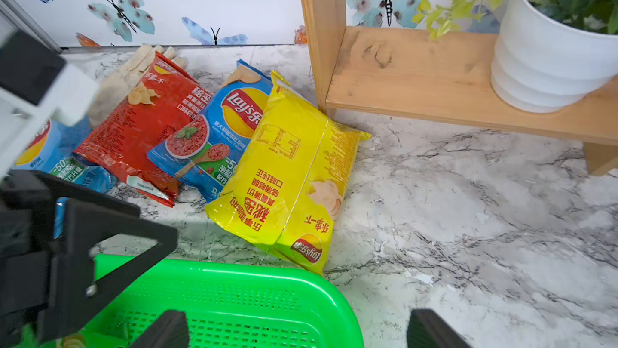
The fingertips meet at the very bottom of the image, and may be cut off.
> Which way is the glossy blue snack bag at pixel (200, 152) from the gripper, left or right?
A: left
B: right
A: left
> Does the yellow bag at pixel (277, 204) lie left or right of the jaws?
A: left
B: right
A: left
